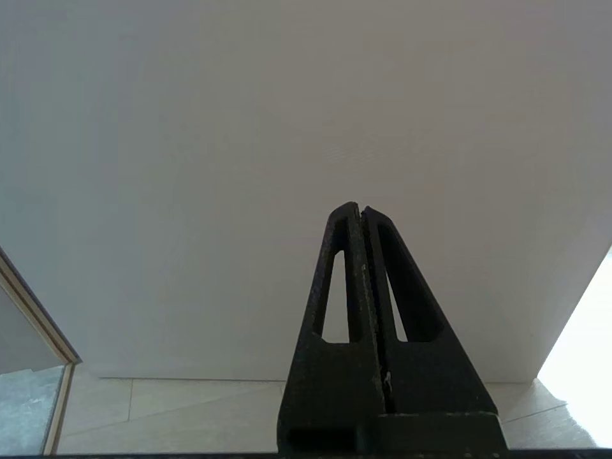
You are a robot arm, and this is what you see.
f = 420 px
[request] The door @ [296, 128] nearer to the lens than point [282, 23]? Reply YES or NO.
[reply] NO
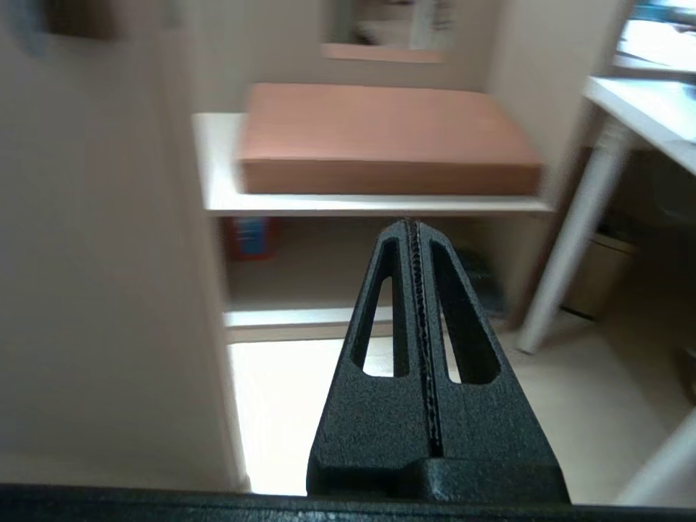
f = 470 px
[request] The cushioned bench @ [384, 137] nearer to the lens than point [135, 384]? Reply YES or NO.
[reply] NO
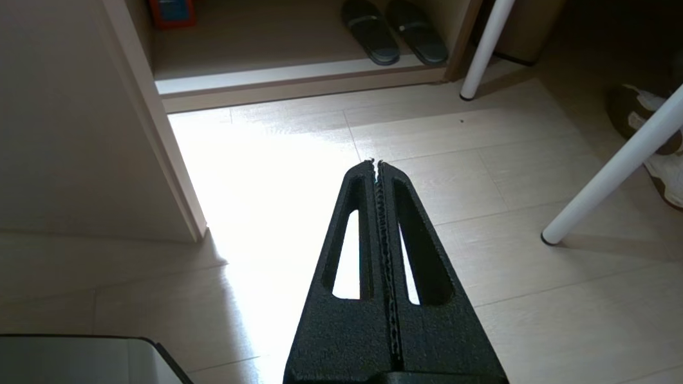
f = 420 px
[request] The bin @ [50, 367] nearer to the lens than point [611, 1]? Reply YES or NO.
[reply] YES
